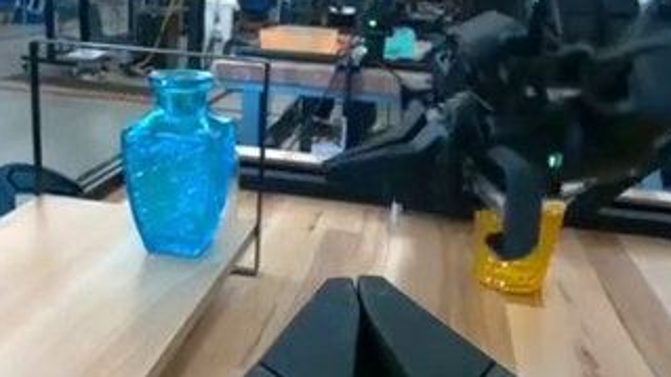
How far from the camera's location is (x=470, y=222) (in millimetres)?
743

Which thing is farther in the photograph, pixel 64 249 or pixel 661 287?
pixel 661 287

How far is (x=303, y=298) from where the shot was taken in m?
0.54

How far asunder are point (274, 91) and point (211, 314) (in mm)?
1417

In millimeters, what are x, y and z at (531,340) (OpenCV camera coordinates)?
(144, 112, 510)

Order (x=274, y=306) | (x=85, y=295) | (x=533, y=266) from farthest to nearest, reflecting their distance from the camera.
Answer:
1. (x=533, y=266)
2. (x=274, y=306)
3. (x=85, y=295)

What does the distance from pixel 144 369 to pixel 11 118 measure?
4413 mm

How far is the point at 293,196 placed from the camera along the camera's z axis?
775 millimetres

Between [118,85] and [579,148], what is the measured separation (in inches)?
202.36

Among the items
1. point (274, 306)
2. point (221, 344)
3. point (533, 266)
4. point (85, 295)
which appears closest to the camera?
point (85, 295)

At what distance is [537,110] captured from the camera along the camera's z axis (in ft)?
1.34

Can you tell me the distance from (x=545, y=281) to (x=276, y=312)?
25.0 centimetres

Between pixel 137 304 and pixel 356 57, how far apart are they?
1.53 metres

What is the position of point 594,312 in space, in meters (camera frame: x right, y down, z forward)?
(0.208, 0.100, 0.561)

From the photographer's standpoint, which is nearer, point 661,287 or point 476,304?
point 476,304

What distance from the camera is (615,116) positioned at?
0.40m

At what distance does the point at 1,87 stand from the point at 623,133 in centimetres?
532.2

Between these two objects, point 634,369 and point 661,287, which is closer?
point 634,369

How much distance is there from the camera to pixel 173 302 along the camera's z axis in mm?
426

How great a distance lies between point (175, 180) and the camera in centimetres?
47.5

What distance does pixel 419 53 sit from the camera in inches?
82.80

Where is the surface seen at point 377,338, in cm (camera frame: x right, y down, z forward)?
(0.5, 1.8, 8.4)

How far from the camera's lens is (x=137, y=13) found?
15.635ft
